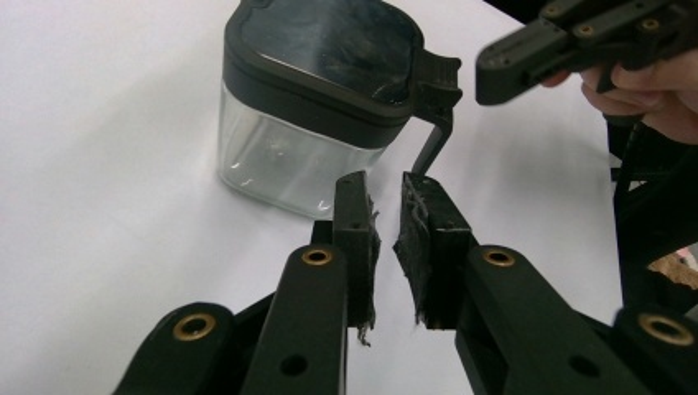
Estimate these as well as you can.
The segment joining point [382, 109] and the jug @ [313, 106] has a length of 2.6 cm.
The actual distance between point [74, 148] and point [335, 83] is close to 13.1 cm.
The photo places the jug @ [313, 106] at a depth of 13.3 cm.
